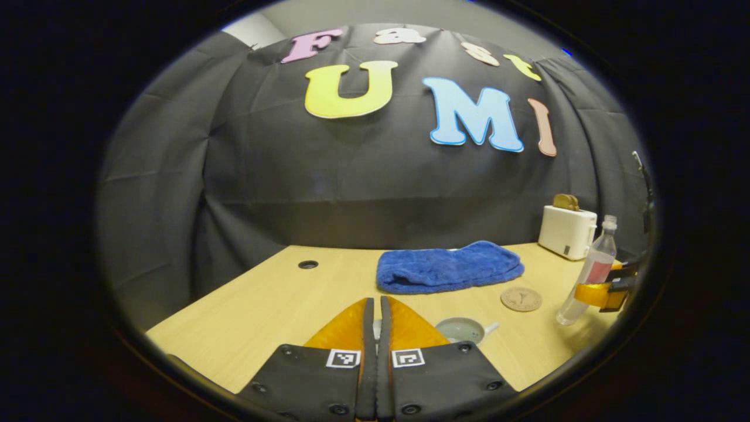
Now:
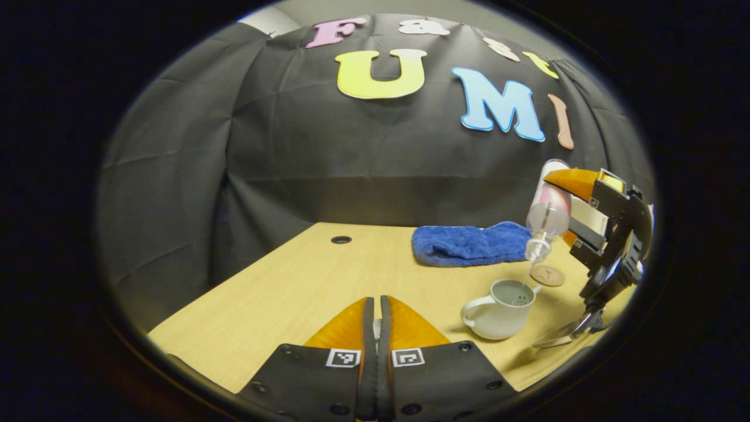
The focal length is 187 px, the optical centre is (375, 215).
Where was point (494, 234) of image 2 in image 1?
[465, 257]
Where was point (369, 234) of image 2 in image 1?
[336, 259]
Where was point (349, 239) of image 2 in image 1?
[316, 264]
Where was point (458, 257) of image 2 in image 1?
[420, 284]
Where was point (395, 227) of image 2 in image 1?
[365, 250]
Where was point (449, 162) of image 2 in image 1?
[418, 181]
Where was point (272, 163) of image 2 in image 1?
[244, 186]
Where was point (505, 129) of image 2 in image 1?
[479, 141]
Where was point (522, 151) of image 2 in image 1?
[498, 164]
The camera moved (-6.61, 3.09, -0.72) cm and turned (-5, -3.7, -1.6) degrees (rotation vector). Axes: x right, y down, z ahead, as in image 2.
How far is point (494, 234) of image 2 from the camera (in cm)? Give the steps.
In image 1: (465, 257)
Lens distortion: too large to triangulate
Estimated depth ≈ 42.8 cm
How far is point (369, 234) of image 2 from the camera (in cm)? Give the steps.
In image 1: (336, 259)
Lens distortion: too large to triangulate
Estimated depth ≈ 57.1 cm
